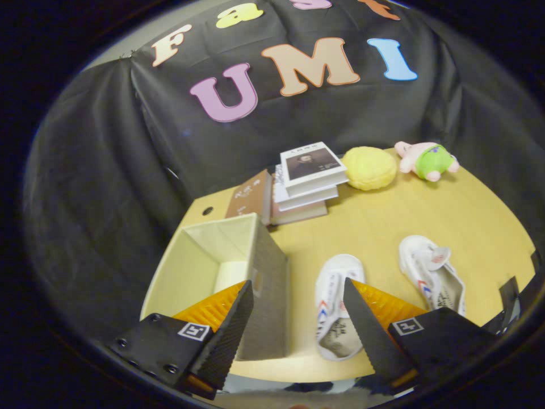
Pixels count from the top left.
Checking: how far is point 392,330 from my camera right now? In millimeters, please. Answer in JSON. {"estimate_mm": 53}
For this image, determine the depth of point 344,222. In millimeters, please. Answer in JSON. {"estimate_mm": 443}
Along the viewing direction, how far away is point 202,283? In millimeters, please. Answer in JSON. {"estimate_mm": 382}
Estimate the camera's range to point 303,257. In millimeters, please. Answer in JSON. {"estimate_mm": 401}
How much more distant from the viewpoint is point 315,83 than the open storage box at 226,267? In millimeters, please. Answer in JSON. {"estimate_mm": 203}
